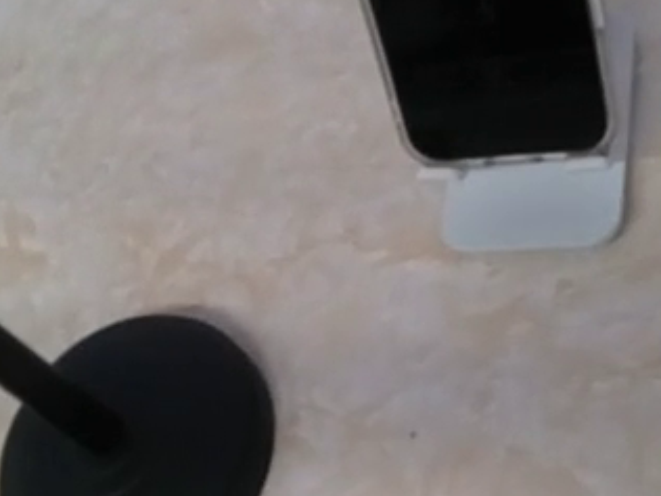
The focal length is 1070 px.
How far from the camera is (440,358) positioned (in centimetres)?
36.5

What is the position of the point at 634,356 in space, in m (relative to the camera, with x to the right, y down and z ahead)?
(0.098, 0.035, 0.336)

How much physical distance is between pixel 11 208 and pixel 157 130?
0.271 feet

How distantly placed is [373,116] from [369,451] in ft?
0.495

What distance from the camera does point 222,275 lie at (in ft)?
1.401

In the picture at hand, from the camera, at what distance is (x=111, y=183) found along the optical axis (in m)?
0.487

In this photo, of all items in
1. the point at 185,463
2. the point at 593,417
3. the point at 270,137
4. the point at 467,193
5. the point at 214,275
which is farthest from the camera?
the point at 270,137

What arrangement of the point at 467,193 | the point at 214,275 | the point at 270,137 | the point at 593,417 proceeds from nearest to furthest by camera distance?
the point at 593,417 → the point at 467,193 → the point at 214,275 → the point at 270,137

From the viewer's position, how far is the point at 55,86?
0.548 meters

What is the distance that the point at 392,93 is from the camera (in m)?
0.357

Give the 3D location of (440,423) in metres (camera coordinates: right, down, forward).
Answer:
(0.037, 0.058, 0.351)

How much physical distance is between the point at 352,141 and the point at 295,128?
0.100 feet

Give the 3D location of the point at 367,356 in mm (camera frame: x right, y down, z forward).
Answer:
(13, 39, 377)

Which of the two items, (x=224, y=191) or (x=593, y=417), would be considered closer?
(x=593, y=417)

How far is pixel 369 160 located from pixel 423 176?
2.8 centimetres

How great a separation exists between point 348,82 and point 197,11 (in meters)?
0.116

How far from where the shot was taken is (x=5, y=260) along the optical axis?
0.488 meters

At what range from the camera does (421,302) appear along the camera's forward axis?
1.250 feet

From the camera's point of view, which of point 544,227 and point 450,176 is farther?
point 450,176

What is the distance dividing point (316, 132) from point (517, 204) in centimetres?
10.6

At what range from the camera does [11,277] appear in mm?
478

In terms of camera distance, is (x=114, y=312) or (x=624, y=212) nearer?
(x=624, y=212)

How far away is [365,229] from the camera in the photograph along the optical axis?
1.348ft
